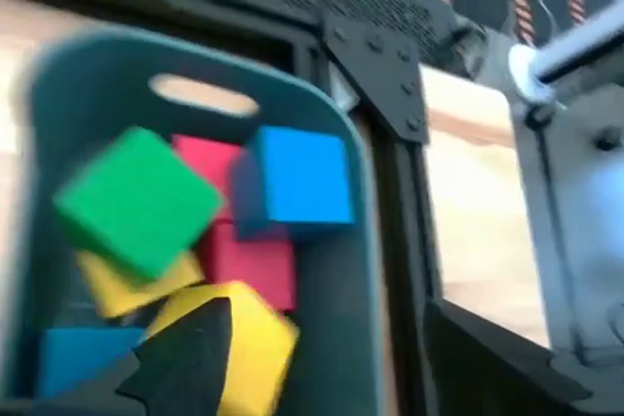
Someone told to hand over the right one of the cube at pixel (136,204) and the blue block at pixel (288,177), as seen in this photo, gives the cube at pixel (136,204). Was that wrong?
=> yes
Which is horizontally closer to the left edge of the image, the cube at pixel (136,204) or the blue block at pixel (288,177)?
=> the cube
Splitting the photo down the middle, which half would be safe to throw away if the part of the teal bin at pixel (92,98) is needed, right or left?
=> right
